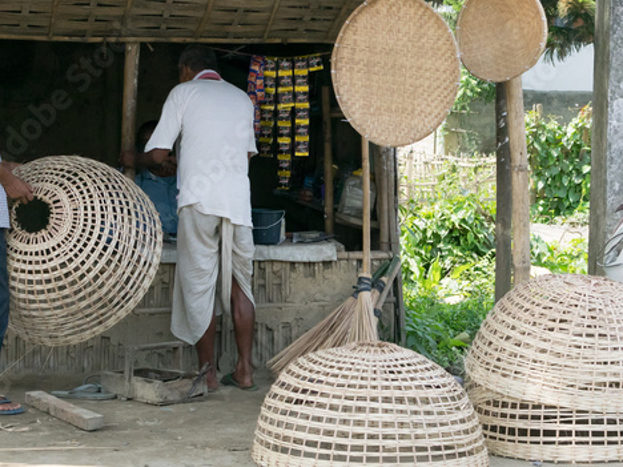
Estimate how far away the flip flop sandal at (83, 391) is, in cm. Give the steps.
Opposite edges: (49, 392), (113, 393)
Real span ≈ 31.9 cm
Span in pixels = √((113 − 49)² + (393 − 392)²) = 64 px
Focal length ≈ 1170 px
Depth = focal length × real span / span in pixels = 1170 × 31.9 / 64 = 583.2 cm
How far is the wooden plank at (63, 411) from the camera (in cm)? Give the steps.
Opposite edges: (24, 395), (102, 427)
Real span ≈ 37.8 cm
Span in pixels = √((102 − 24)² + (427 − 395)²) = 84 px
Depth = focal length × real span / span in pixels = 1170 × 37.8 / 84 = 526.5 cm
